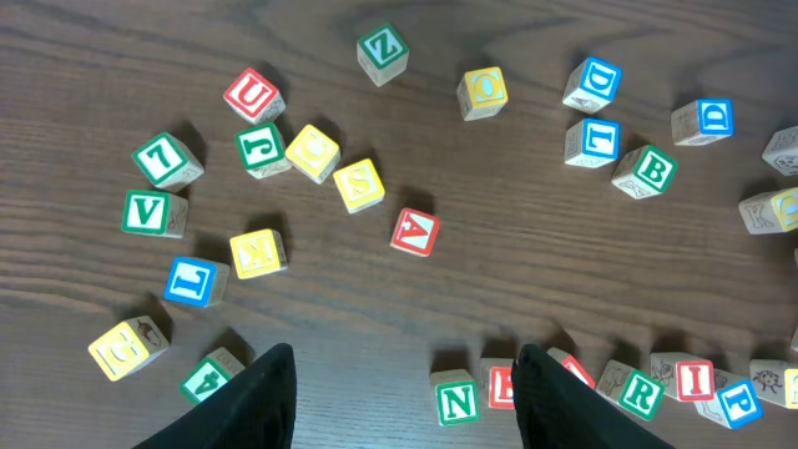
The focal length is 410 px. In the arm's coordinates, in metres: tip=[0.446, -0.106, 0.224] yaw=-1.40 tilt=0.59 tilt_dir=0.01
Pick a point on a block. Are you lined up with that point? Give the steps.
Block: pixel (131, 344)
Where the gripper would land: (368, 303)
Error right in the image: about -0.162 m
Error up in the image: about -0.027 m
Image right, in the arm's axes = (cos(yaw), sin(yaw)) = (cos(-1.40), sin(-1.40)) = (0.170, -0.985)
Image up, in the arm's axes = (-sin(yaw), cos(yaw)) = (0.985, 0.170)
Move = error right * image right + error up * image up = -0.162 * (0.170, -0.985) + (-0.027) * (0.985, 0.170) = (-0.054, 0.155) m
Target = tip + move = (0.446, -0.106) + (-0.054, 0.155) = (0.392, 0.049) m
Distance to move = sqrt((-0.054)^2 + 0.155^2) = 0.164 m
Lined up (within 0.02 m)? 0.164 >= 0.02, so no
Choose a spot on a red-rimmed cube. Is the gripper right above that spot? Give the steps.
Red-rimmed cube: pixel (414, 237)
Where the gripper would land: (368, 303)
Error right in the image: about 0.032 m
Error up in the image: about 0.050 m
Image right, in the arm's axes = (cos(yaw), sin(yaw)) = (cos(-1.40), sin(-1.40)) = (0.170, -0.985)
Image up, in the arm's axes = (-sin(yaw), cos(yaw)) = (0.985, 0.170)
Move = error right * image right + error up * image up = 0.032 * (0.170, -0.985) + 0.050 * (0.985, 0.170) = (0.055, -0.023) m
Target = tip + move = (0.446, -0.106) + (0.055, -0.023) = (0.501, -0.129) m
Distance to move = sqrt(0.055^2 + (-0.023)^2) = 0.060 m
Lined up (within 0.02 m)? 0.060 >= 0.02, so no
